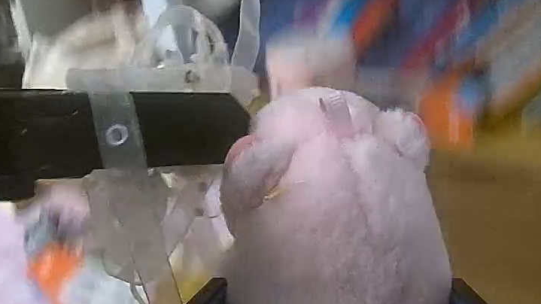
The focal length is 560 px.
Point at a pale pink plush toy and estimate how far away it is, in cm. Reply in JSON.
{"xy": [337, 268], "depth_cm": 10.9}
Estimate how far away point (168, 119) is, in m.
0.128
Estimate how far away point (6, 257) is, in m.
0.567
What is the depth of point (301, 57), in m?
0.496
